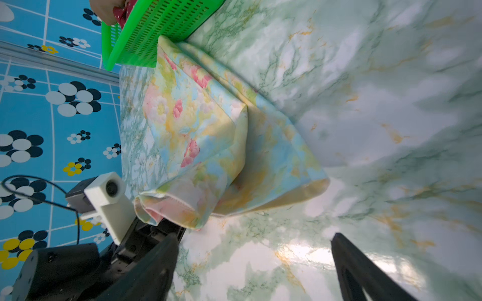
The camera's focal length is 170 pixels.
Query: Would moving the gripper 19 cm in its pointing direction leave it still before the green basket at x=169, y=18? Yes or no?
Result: yes
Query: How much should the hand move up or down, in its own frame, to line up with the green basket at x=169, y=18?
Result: Go 13.9 cm up.
